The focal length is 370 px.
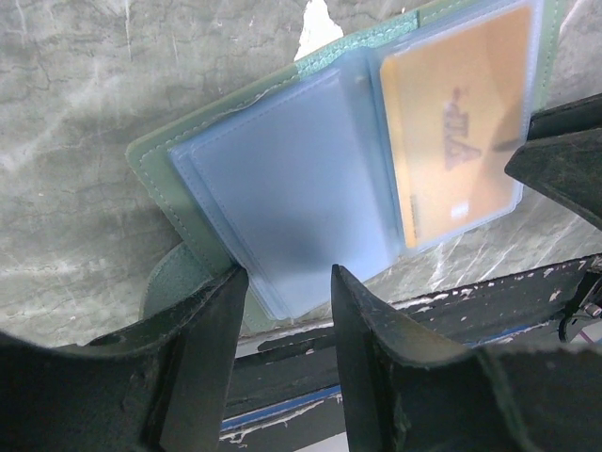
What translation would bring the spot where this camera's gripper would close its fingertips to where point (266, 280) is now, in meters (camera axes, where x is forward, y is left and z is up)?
(0.000, 0.015, -0.002)

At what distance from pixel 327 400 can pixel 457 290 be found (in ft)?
0.349

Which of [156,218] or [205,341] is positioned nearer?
[205,341]

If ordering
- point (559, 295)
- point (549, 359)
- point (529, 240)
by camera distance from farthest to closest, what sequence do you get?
1. point (559, 295)
2. point (529, 240)
3. point (549, 359)

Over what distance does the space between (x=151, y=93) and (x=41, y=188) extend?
0.043m

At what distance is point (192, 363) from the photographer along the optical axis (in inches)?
2.95

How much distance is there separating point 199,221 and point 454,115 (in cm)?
10.0

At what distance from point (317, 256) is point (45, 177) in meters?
0.097

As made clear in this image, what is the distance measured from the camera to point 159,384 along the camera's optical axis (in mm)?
59

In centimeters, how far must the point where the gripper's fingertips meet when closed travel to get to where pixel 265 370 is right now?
7.5

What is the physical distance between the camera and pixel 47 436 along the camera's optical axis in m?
0.038

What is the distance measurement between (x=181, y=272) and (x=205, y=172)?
0.144ft

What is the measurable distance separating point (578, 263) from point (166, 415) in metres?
0.322

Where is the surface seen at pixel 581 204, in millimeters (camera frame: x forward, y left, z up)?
(127, -98, 8)

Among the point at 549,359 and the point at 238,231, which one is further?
the point at 238,231

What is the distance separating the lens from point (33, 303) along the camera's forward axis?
126 millimetres

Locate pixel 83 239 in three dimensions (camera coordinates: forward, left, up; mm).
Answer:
(121, 72, -4)

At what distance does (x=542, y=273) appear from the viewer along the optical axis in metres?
0.265

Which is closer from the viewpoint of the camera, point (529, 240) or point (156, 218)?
point (156, 218)

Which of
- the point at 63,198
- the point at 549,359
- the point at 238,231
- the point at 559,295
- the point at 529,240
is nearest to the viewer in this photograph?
the point at 549,359

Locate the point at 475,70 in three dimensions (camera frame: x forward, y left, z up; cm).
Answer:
(12.8, -6.2, 5.6)

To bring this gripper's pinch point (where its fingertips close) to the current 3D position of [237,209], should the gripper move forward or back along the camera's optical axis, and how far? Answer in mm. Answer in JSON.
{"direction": "back", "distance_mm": 22}

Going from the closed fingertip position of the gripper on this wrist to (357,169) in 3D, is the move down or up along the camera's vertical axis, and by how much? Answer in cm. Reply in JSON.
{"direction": "up", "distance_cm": 4.1}

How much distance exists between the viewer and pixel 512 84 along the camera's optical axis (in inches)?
5.41

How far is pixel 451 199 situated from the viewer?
158 mm

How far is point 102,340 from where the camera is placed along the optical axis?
0.073 meters

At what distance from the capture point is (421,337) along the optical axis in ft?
0.260
